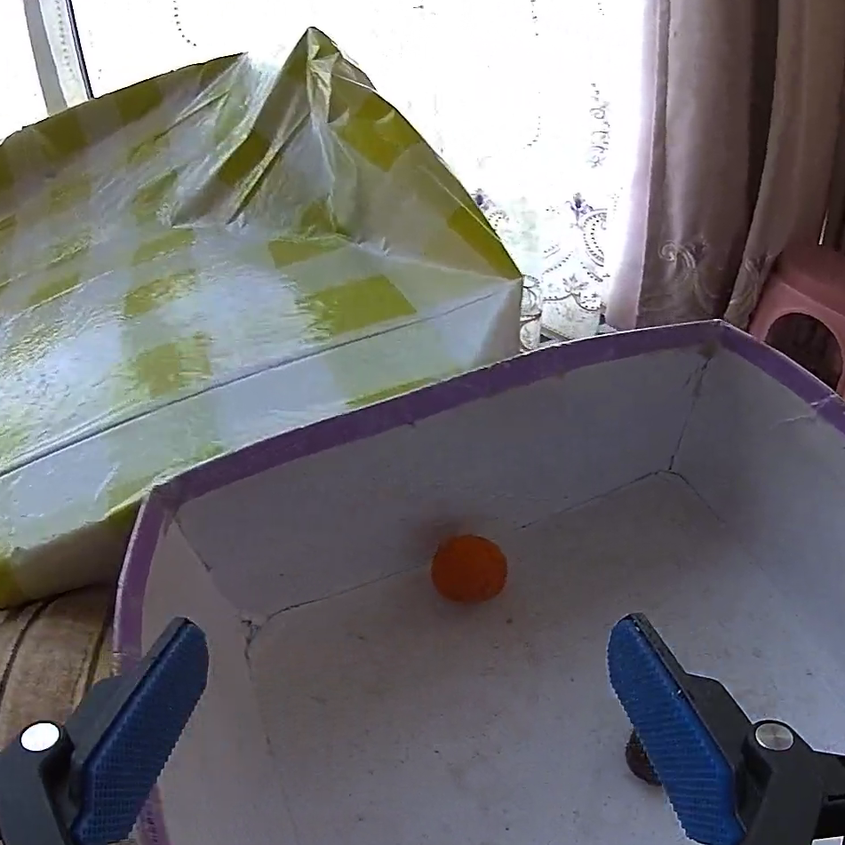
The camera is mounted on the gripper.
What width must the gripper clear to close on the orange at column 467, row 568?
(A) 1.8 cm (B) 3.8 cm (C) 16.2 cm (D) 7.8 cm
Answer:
B
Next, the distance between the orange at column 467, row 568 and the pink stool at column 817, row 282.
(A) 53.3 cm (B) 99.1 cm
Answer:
B
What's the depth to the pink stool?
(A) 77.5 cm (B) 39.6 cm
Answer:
A
